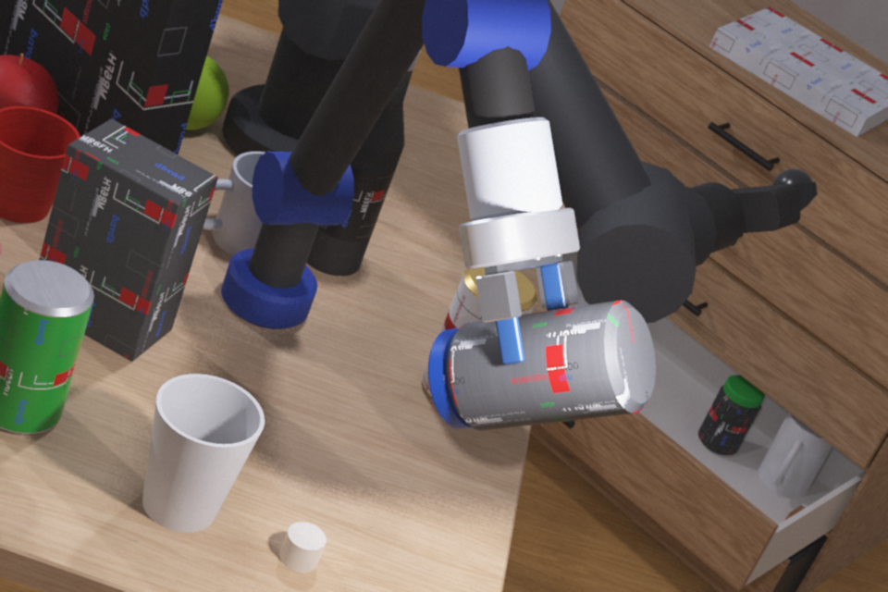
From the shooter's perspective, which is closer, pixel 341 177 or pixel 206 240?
pixel 341 177

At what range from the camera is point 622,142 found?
5.500 ft

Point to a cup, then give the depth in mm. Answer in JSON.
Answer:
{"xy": [192, 464], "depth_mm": 1346}

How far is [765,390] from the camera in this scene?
2.602 m

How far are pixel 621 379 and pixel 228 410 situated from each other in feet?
1.071

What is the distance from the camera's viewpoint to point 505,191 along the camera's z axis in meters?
1.262

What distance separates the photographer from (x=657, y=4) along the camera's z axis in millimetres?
2631

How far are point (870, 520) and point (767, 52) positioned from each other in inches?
27.48

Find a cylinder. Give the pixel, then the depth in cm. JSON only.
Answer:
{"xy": [302, 547], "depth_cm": 138.9}

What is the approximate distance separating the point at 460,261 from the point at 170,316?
359 mm

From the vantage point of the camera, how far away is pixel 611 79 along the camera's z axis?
2.647 metres

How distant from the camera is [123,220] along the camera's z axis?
1480mm

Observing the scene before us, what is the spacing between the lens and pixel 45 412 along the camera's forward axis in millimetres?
1416

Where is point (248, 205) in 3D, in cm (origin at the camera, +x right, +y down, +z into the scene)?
(-17.5, -8.1, 167.9)

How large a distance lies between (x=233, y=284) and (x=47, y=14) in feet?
1.136

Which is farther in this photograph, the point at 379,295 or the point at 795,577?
the point at 795,577

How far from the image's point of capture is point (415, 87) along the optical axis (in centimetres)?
209.3

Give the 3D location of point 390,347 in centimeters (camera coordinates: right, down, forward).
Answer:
(-4.7, 4.6, 167.3)

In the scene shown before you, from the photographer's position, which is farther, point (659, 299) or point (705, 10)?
point (705, 10)
